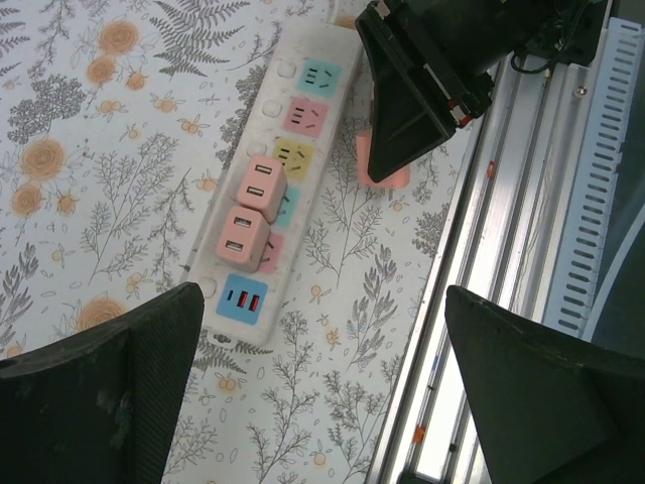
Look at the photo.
If pixel rows were numbered from the bottom of the photo upward, which of the power strip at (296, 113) or the blue USB outlet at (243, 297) would sit on a lower-numbered row?
(A) the power strip (B) the blue USB outlet

B

If the gripper must move away from the blue USB outlet, should it shift left or right in this view?
(A) left (B) right

B

